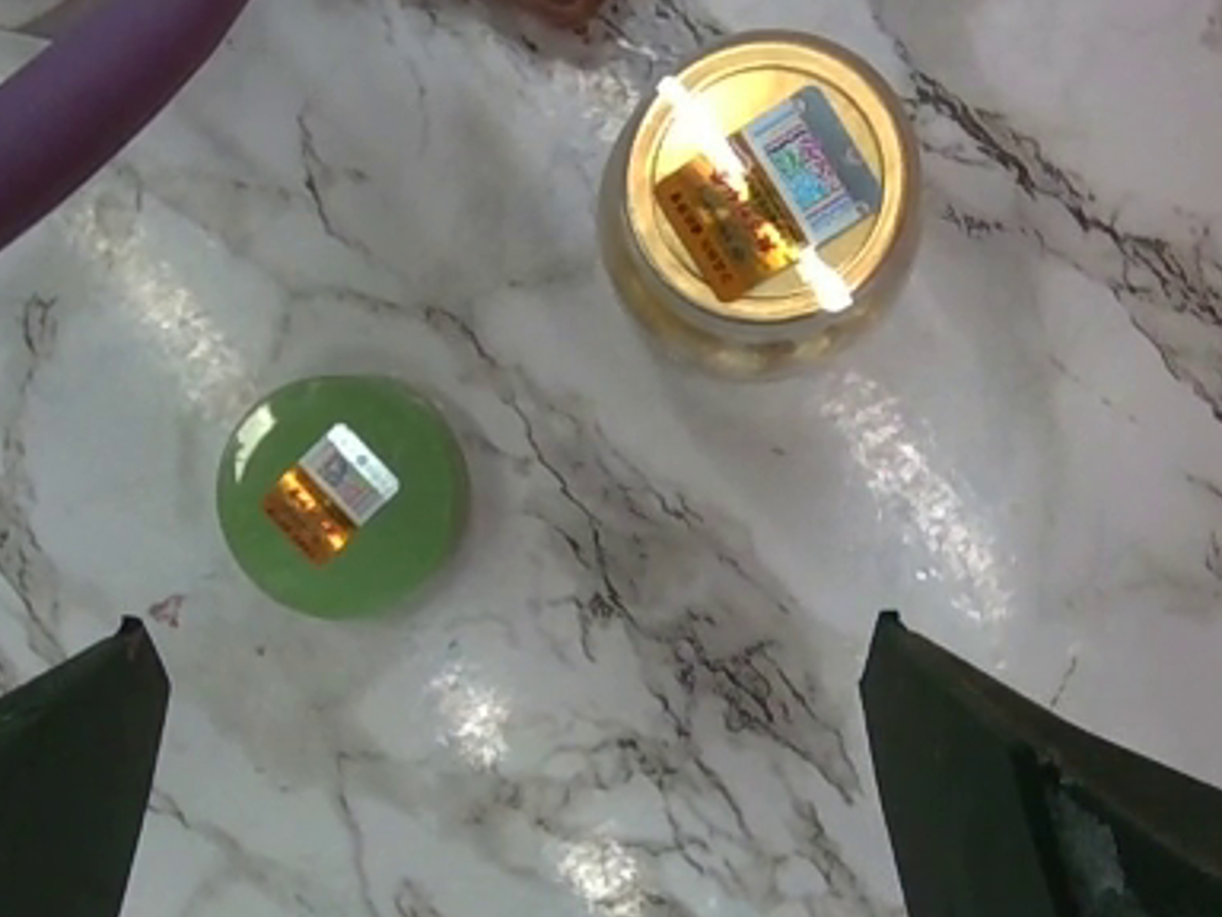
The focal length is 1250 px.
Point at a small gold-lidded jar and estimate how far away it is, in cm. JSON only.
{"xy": [758, 189], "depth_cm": 16.1}
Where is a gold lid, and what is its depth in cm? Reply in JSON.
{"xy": [758, 71], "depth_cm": 16.2}
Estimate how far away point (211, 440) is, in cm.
27.1
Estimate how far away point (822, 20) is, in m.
0.250
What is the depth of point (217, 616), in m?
0.275
